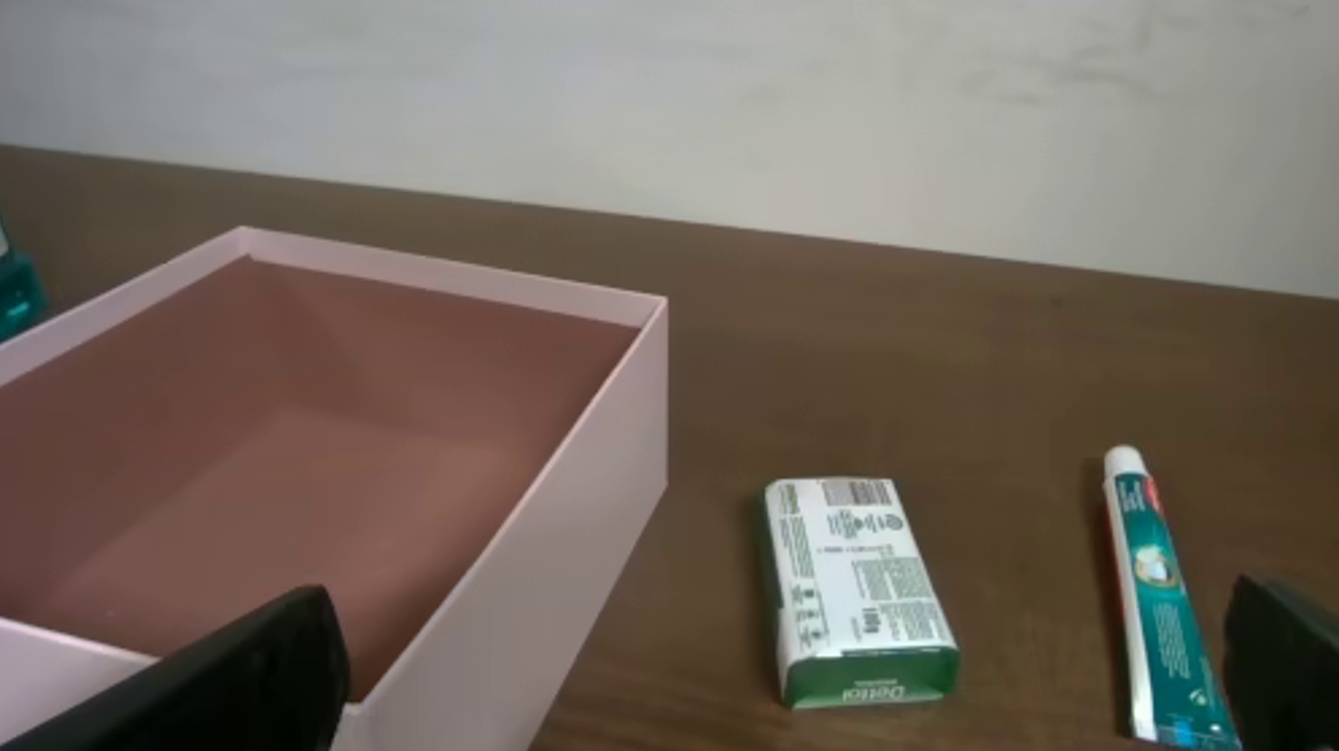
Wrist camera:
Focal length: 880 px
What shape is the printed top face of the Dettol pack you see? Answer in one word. Rectangular
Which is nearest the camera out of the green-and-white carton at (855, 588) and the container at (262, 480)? green-and-white carton
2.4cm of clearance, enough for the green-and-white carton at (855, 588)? no
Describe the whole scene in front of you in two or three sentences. An open, empty box with pale pinkish sides sits on the left of a brown wooden surface, with part of a teal object just visible beyond it at the left edge. To its right are a green-and-white Dettol carton and a teal, white and red tube with a white cap. A pale wall is behind the surface, and the dark tips of my gripper show at the bottom left and right.
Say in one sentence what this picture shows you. It shows an open pale pink box, a green-and-white Dettol carton and a teal tube with a white cap on a brown surface in front of a pale wall.
